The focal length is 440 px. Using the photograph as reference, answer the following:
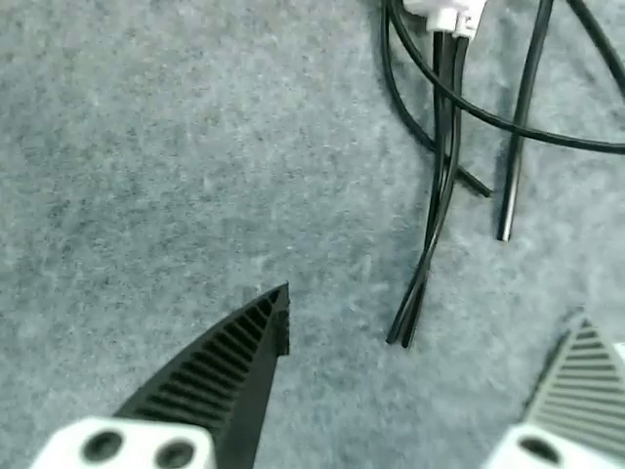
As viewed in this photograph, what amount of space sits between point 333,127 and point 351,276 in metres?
0.063

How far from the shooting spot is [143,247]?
0.629 ft

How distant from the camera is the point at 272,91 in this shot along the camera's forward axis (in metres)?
0.189

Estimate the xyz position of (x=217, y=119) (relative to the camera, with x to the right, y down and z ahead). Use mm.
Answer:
(-41, -50, 191)

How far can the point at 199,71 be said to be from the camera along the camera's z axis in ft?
0.630

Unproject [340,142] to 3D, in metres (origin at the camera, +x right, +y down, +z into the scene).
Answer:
(0.012, -0.039, 0.187)

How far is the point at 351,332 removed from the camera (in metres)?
0.185

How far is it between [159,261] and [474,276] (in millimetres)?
133

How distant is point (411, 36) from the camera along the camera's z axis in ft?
0.608

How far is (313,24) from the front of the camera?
189 millimetres

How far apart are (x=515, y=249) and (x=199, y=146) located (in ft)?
0.457

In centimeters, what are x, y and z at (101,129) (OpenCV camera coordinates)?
(-9.3, -4.6, 19.4)

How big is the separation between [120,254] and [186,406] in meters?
0.125

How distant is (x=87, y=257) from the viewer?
0.635 ft

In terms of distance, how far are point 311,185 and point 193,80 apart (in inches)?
2.70

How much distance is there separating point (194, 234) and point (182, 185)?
2.2cm

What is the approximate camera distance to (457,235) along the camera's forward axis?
0.183 m

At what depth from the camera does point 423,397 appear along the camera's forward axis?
0.183 m
